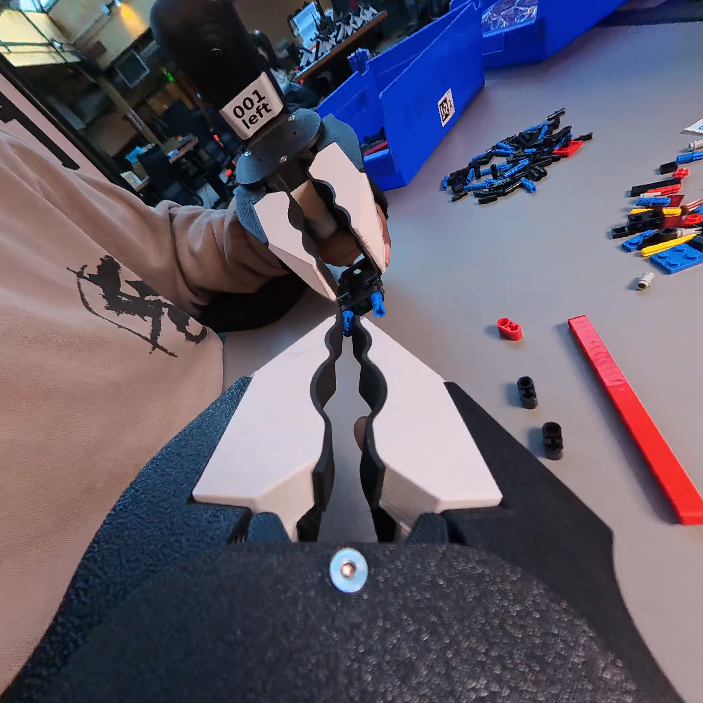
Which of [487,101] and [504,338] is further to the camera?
[487,101]

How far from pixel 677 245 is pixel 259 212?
0.806 ft

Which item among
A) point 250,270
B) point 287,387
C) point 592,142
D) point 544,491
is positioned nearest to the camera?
point 544,491

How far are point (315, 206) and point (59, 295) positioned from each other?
0.671ft

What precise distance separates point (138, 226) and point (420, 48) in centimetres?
50.9

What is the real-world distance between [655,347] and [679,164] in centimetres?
15.8

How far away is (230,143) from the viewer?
4292 millimetres

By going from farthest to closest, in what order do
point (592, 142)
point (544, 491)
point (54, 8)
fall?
1. point (54, 8)
2. point (592, 142)
3. point (544, 491)

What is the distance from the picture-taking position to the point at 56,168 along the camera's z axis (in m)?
0.30

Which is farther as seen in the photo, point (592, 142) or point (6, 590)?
point (592, 142)

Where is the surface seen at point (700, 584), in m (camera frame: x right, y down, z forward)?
(0.113, 0.076, 0.105)

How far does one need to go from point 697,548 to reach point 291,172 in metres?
0.27

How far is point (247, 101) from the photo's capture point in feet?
0.70

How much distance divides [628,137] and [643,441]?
10.57 inches

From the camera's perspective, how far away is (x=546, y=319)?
0.19m

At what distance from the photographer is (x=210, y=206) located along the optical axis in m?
4.37

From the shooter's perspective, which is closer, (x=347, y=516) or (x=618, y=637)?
(x=618, y=637)

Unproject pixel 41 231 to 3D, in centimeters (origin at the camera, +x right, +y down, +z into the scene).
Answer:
(-25.2, -9.8, 25.6)

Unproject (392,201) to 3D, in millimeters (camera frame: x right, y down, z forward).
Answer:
(51, -190, 402)

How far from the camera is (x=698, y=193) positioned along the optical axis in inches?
7.62

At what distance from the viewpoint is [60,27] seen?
4.58 m

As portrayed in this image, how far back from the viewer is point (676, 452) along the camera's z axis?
0.416 ft

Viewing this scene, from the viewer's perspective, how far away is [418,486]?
6.6cm
